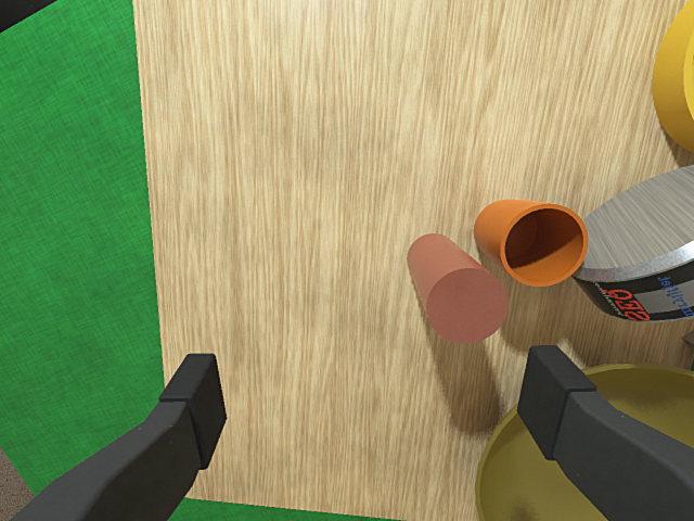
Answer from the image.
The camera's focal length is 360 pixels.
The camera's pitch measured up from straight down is 14°.
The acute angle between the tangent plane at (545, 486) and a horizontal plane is 1°.
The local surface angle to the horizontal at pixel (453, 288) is 0°.
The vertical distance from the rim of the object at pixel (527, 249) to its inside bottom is 4.7 centimeters.
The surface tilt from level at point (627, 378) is 37°.
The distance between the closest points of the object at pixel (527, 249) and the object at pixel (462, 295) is 1.0 centimeters.
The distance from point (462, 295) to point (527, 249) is 9.9 centimeters.
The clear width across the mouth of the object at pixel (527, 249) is 3.7 centimeters.
